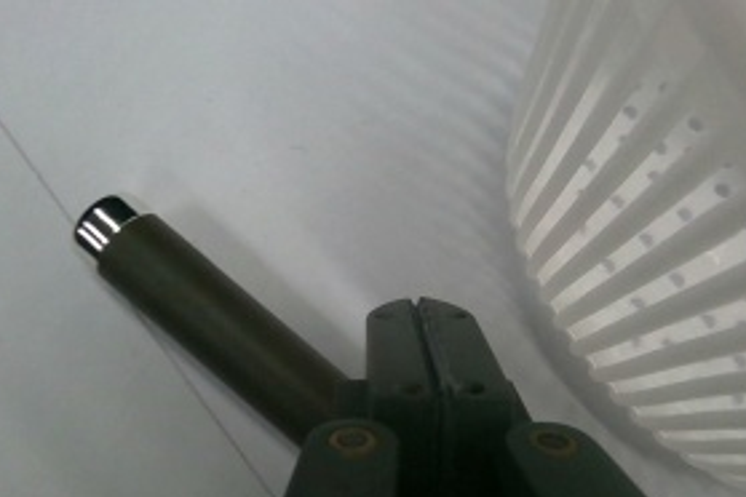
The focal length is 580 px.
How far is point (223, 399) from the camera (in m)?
0.139
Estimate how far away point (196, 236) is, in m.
0.147
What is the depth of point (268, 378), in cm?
12.3
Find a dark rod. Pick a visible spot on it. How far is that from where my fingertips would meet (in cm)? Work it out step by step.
Where the fingertips would meet: pixel (408, 364), depth ≈ 11.2 cm
Dark rod: pixel (156, 271), depth ≈ 12.5 cm
Forward = object depth - fingertip depth = 12.5 - 11.2 = 1.3 cm
Right of the fingertips ≈ -5.3 cm
Down from the fingertips ≈ -1.9 cm
Total distance = sqrt(forward^2 + right^2 + down^2) = sqrt(1.3^2 + (-5.3)^2 + (-1.9)^2) = 5.8 cm
